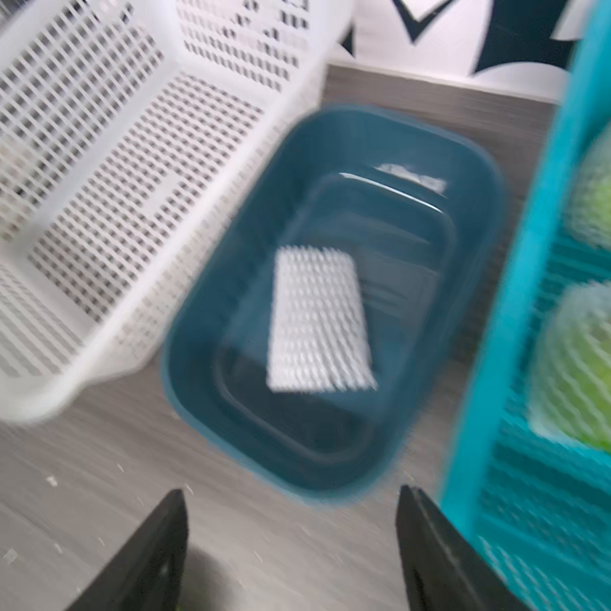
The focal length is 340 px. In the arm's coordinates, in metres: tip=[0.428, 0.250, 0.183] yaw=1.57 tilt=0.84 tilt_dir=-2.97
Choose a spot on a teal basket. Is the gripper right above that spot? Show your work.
Teal basket: at (594, 533)
Spot straight below the gripper: (346, 469)
Offset right in the image ≈ 0.150 m
Offset up in the image ≈ -0.032 m
Image right, in the arm's axes = (cos(yaw), sin(yaw)) = (cos(1.57), sin(1.57)) = (0.001, 1.000)
Image up, in the arm's axes = (-sin(yaw), cos(yaw)) = (-1.000, 0.001)
Move = offset right · image right + offset up · image up = 0.150 · (0.001, 1.000) + (-0.032) · (-1.000, 0.001) = (0.032, 0.150) m
Target = tip + move = (0.428, 0.250) + (0.032, 0.150) = (0.460, 0.400) m
Distance to move = √(0.032² + 0.150²) = 0.153 m
Lined up (within 0.02 m)? 0.153 ≥ 0.02, so no
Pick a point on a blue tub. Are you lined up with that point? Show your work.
Blue tub: at (340, 194)
Spot straight below the gripper: (346, 469)
Offset right in the image ≈ 0.004 m
Offset up in the image ≈ 0.211 m
Image right, in the arm's axes = (cos(yaw), sin(yaw)) = (cos(1.57), sin(1.57)) = (0.001, 1.000)
Image up, in the arm's axes = (-sin(yaw), cos(yaw)) = (-1.000, 0.001)
Move = offset right · image right + offset up · image up = 0.004 · (0.001, 1.000) + 0.211 · (-1.000, 0.001) = (-0.211, 0.004) m
Target = tip + move = (0.428, 0.250) + (-0.211, 0.004) = (0.217, 0.254) m
Distance to move = √((-0.211)² + 0.004²) = 0.211 m
Lined up (within 0.02 m)? 0.211 ≥ 0.02, so no
